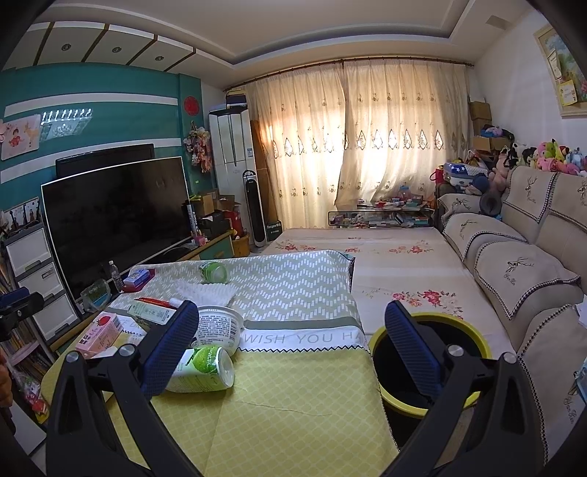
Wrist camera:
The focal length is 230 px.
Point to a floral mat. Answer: x=400, y=271
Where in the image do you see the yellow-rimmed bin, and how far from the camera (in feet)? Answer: x=394, y=363, 1.2 feet
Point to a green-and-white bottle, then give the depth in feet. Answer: x=204, y=371, 0.7 feet
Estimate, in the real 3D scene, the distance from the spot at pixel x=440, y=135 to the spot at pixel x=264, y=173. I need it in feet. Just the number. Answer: 7.7
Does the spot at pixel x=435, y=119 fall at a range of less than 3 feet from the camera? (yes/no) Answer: No.
